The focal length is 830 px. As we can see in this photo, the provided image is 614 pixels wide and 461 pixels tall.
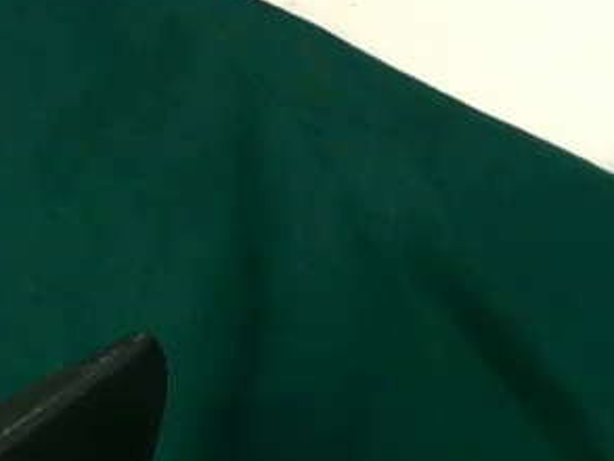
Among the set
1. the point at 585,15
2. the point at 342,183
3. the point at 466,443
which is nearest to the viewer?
the point at 466,443

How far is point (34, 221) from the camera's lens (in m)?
0.21

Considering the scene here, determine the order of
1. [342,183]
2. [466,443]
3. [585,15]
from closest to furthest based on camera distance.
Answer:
[466,443], [342,183], [585,15]

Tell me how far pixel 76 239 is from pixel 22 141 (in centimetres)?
3.3

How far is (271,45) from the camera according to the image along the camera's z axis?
0.24 m

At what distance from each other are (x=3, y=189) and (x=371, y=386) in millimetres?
104

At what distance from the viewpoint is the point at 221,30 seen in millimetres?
241

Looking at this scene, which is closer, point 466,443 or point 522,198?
point 466,443

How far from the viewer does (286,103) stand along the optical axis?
22.8 centimetres

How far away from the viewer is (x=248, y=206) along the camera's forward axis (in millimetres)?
209

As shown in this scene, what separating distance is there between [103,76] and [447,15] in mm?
103

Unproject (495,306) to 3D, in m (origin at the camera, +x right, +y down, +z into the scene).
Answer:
(0.046, 0.019, 0.199)

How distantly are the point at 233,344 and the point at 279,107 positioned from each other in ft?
0.23

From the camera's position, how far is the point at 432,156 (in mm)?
221

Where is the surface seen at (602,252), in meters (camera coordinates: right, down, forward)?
(0.076, 0.006, 0.206)

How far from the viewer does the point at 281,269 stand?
7.90 inches

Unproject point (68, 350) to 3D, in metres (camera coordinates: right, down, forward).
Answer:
(-0.054, 0.028, 0.197)

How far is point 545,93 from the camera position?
9.34 inches

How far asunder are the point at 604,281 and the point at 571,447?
0.144 feet

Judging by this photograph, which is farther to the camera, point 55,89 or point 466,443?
point 55,89

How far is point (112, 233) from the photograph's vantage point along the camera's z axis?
0.21 meters
